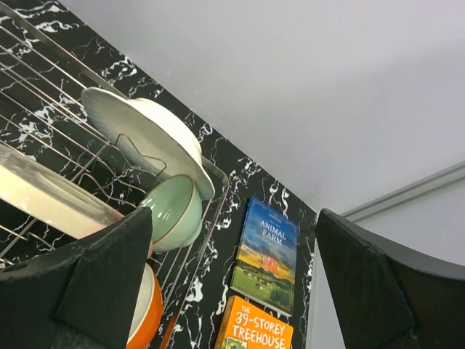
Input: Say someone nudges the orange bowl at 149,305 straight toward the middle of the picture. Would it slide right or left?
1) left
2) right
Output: 2)
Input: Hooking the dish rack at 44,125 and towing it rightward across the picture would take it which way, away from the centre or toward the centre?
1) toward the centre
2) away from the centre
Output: 1)
